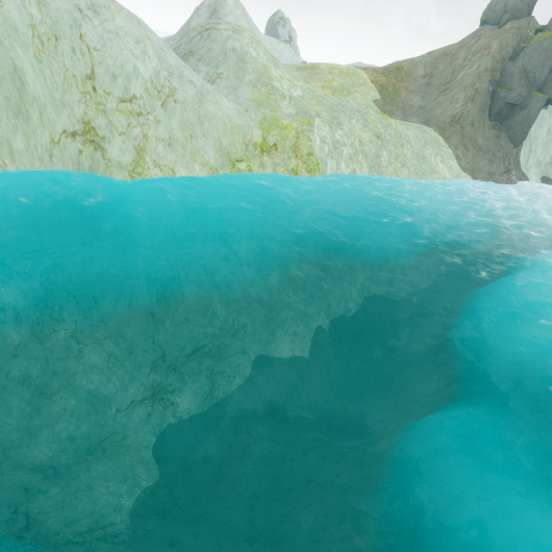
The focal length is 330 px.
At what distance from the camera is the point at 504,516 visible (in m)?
8.49

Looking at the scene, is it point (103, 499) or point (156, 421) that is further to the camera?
point (156, 421)

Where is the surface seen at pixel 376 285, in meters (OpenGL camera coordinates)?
(7.41, -0.73, -24.36)

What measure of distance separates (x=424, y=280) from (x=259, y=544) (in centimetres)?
2100

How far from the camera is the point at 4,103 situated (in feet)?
51.0

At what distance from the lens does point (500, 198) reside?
113ft

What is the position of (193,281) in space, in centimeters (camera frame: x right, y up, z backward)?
(-430, -30, -1748)

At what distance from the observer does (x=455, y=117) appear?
35233mm

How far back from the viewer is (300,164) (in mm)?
23966

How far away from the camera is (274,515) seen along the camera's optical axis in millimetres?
12160

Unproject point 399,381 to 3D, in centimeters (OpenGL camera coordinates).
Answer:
(719, -615, -1923)

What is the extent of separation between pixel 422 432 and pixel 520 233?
108ft

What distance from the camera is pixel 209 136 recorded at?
21068 millimetres

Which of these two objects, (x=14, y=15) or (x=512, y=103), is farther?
(x=512, y=103)

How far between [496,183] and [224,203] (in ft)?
97.2

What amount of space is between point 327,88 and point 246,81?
46.2 feet

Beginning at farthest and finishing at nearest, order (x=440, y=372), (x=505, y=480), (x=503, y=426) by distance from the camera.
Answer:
(x=440, y=372) > (x=503, y=426) > (x=505, y=480)

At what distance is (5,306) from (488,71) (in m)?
46.3

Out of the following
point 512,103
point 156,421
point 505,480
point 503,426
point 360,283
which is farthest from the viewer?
point 512,103

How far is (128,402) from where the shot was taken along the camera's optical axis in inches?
576

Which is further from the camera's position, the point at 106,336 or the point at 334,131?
the point at 334,131

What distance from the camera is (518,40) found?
3551 cm

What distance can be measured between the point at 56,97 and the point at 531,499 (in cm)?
2426
